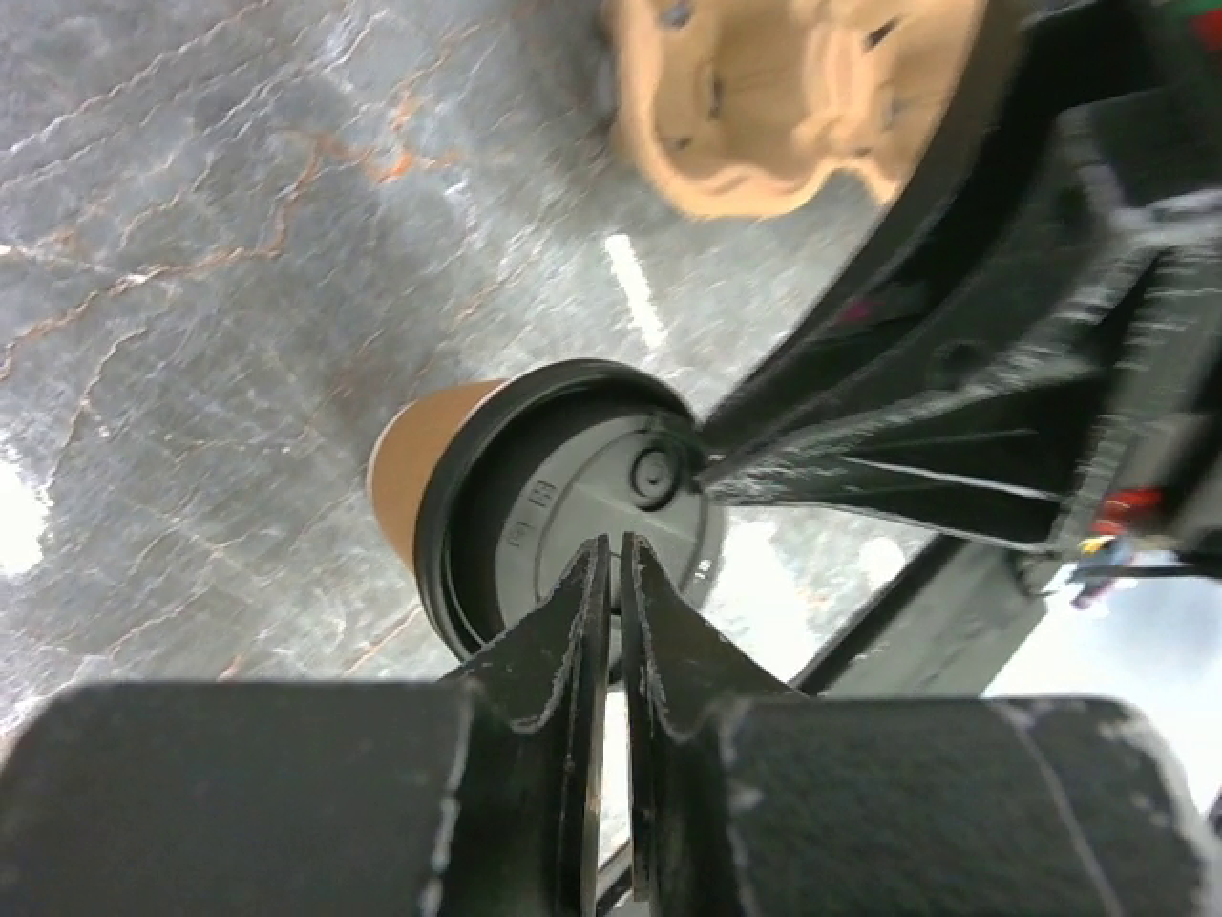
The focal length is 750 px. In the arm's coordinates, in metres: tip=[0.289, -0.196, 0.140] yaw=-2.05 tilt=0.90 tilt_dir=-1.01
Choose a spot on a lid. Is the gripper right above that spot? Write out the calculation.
Lid: pixel (575, 507)
Going straight down, the gripper lands at: (558, 532)
Offset right in the image ~ 0.005 m
Offset up in the image ~ 0.005 m
Image right, in the arm's axes = (cos(yaw), sin(yaw)) = (cos(-2.05), sin(-2.05)) = (-0.461, -0.887)
Image up, in the arm's axes = (-sin(yaw), cos(yaw)) = (0.887, -0.461)
Move = offset right * image right + offset up * image up = 0.005 * (-0.461, -0.887) + 0.005 * (0.887, -0.461) = (0.002, -0.007) m
Target = tip + move = (0.289, -0.196) + (0.002, -0.007) = (0.291, -0.203) m
Length of the move = sqrt(0.002**2 + (-0.007)**2) = 0.007 m
Lined up (within 0.02 m)? 0.007 < 0.02, so yes
